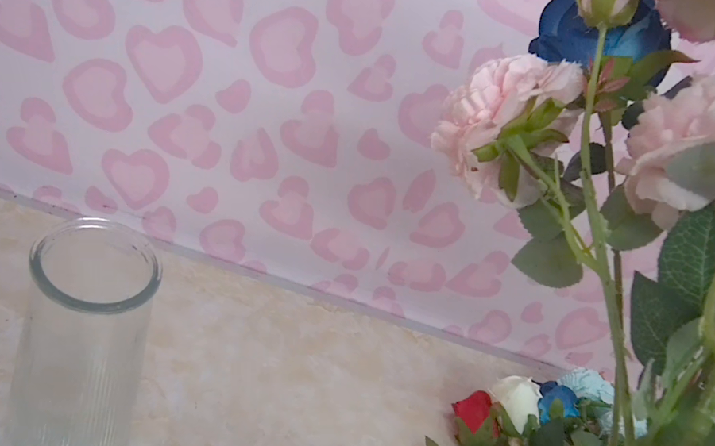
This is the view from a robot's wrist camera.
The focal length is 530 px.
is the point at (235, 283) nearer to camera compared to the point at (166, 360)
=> No
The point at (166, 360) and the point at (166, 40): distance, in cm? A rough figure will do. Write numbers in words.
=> Twenty-nine centimetres
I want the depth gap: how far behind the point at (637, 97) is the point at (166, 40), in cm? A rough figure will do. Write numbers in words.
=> Twenty-two centimetres
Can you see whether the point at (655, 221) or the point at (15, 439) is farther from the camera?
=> The point at (15, 439)
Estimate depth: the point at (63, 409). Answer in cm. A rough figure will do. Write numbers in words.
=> Twenty-nine centimetres
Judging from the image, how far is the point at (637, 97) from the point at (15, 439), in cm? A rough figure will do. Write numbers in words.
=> Forty-one centimetres
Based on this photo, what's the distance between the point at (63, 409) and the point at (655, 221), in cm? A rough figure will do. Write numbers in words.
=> Thirty-two centimetres
